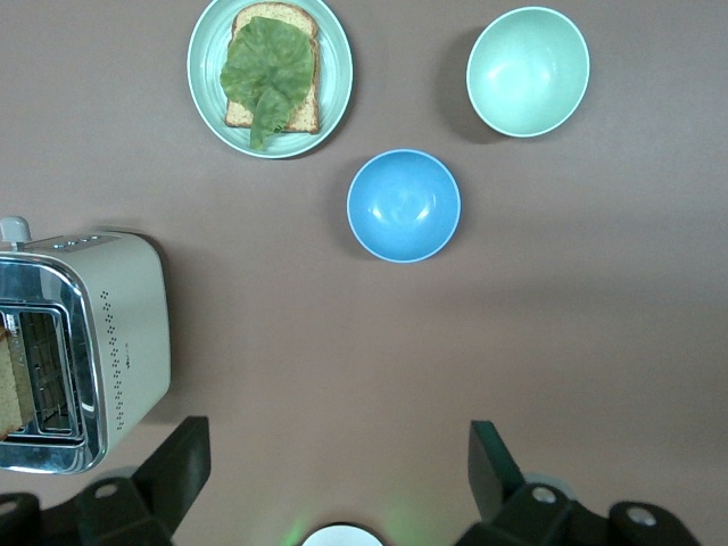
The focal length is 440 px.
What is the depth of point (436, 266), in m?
0.60
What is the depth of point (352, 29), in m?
0.53
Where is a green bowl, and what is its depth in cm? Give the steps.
Position in the image: (529, 59)
Endpoints: (466, 72), (588, 72)
Span in pixels = 588 - 466 = 122 px
True span ~ 13.5 cm
Distance from the camera = focal length * true span / span in pixels = 440 * 13.5 / 122 = 48.7 cm
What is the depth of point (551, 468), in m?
0.66
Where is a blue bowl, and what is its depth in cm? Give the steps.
Position in the image: (403, 201)
Endpoints: (347, 205), (460, 205)
Span in pixels = 460 - 347 = 113 px
True span ~ 13.5 cm
Distance from the camera = focal length * true span / span in pixels = 440 * 13.5 / 113 = 52.6 cm
